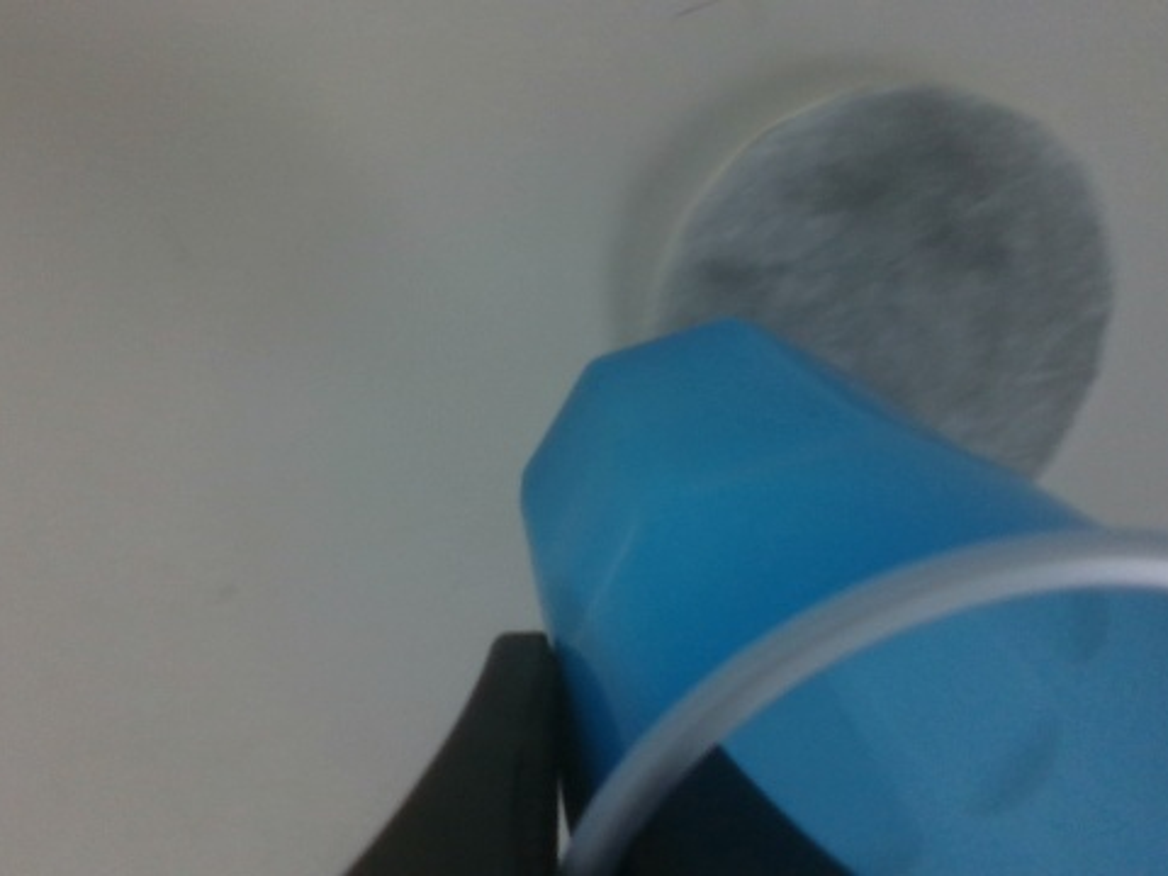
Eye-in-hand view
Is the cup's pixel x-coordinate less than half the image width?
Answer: no
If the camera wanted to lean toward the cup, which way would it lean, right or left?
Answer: right
